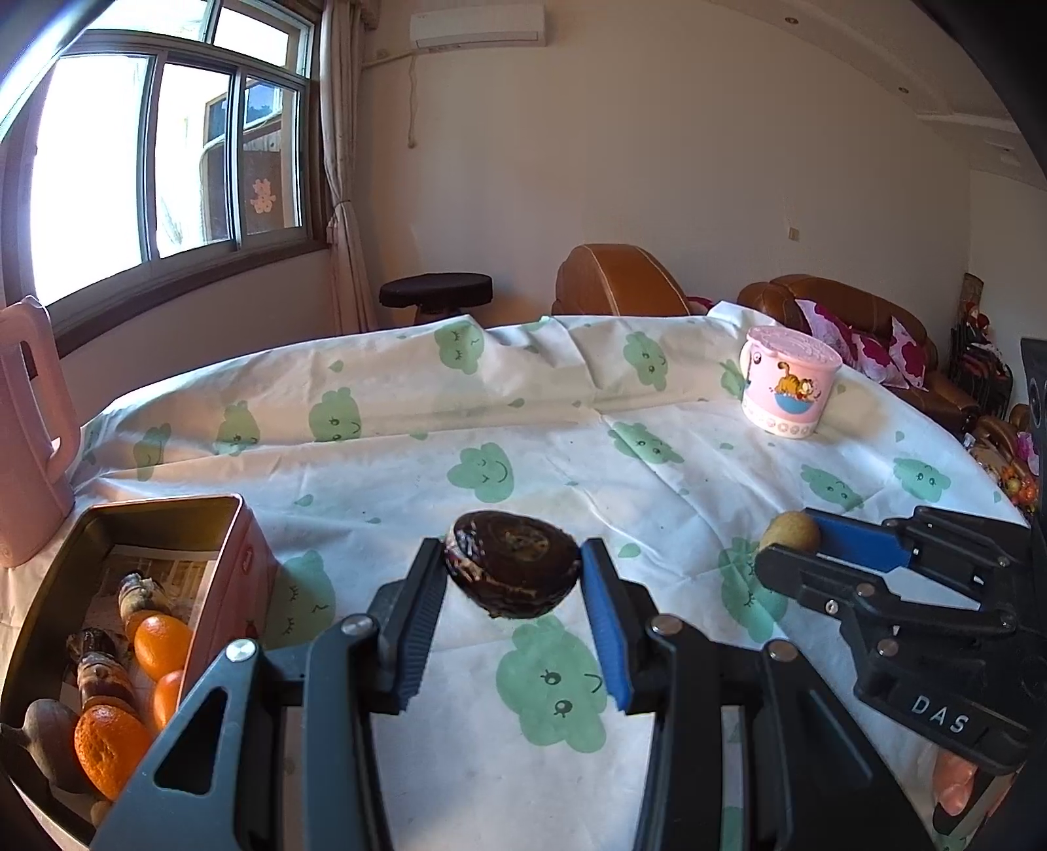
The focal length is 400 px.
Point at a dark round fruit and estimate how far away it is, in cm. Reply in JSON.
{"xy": [517, 565], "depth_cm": 10.5}
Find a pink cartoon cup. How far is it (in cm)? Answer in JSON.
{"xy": [786, 367], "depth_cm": 28.4}
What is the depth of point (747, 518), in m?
0.220
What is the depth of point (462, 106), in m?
1.692
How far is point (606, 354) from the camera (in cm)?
35.9
